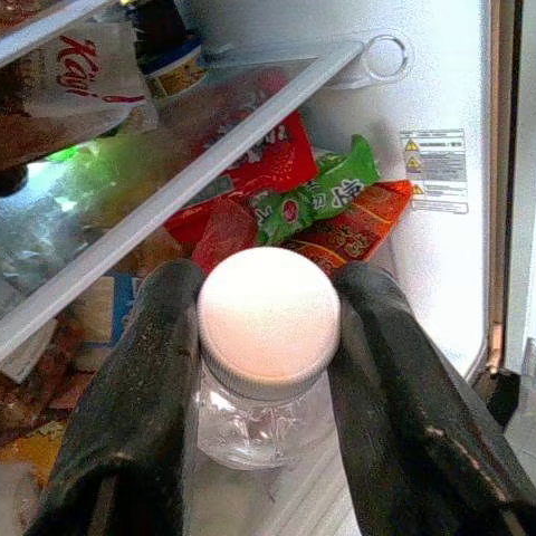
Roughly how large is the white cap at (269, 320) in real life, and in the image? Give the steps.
Real size ≈ 2.9 cm
Opposite edges: (269, 248), (269, 400)
Size in pixels = 400 - 248 = 152 px
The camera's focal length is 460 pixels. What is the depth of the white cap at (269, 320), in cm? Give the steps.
Depth = focal length · real size / size in pixels = 460 · 2.9 / 152 = 8.8 cm
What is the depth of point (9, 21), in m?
0.232
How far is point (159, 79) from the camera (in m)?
0.562
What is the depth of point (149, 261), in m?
0.471
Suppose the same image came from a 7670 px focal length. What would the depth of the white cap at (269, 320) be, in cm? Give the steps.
Depth = focal length · real size / size in pixels = 7670 · 2.9 / 152 = 146.3 cm
